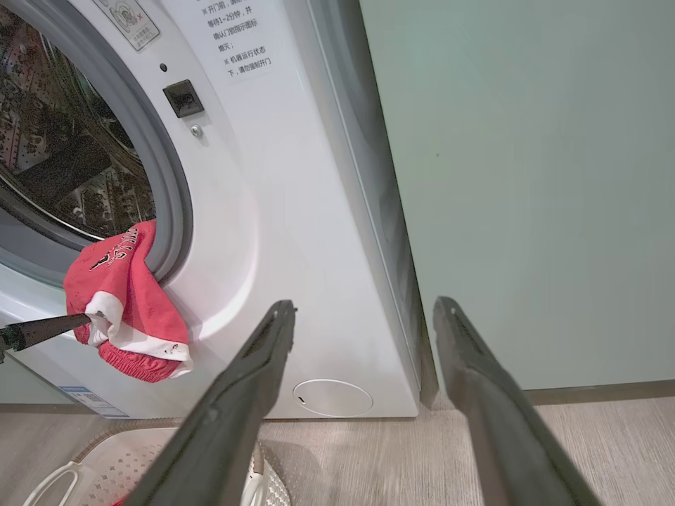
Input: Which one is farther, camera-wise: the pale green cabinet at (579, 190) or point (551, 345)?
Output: Point (551, 345)
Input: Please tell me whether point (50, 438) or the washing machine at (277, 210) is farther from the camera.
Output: Point (50, 438)
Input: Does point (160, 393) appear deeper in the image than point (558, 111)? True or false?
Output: True
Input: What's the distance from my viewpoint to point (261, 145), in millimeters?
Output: 247 millimeters
